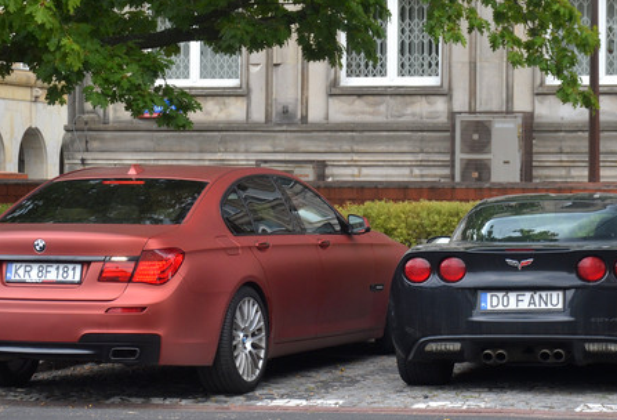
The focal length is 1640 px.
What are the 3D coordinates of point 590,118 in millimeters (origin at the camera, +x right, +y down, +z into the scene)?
(4930, -1607, 28726)

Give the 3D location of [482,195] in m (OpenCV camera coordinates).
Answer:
(1.90, -0.16, 17.93)

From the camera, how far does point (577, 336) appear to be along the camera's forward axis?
10.3 m

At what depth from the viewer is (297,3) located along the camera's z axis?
17.1 metres

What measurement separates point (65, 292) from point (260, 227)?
1720 millimetres

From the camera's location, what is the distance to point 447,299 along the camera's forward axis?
34.9 ft

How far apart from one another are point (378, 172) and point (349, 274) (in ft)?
61.2

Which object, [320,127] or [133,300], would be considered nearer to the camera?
[133,300]

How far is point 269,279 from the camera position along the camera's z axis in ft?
36.1

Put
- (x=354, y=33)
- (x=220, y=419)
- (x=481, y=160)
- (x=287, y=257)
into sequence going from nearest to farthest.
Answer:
(x=220, y=419), (x=287, y=257), (x=354, y=33), (x=481, y=160)

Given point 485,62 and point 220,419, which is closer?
point 220,419

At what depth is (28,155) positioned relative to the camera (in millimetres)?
69038

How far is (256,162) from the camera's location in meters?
31.0

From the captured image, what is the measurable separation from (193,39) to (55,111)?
175ft

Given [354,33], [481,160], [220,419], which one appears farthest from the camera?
[481,160]

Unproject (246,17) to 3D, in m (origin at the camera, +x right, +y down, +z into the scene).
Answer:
(-0.63, -1.96, 16.75)

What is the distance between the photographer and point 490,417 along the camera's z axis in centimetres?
969

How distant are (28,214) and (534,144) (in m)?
20.6

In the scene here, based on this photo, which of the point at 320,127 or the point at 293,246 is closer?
the point at 293,246

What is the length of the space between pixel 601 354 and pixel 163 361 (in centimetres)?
276

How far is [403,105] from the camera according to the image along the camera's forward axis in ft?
101

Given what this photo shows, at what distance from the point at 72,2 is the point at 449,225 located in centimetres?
435

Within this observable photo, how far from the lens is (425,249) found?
428 inches
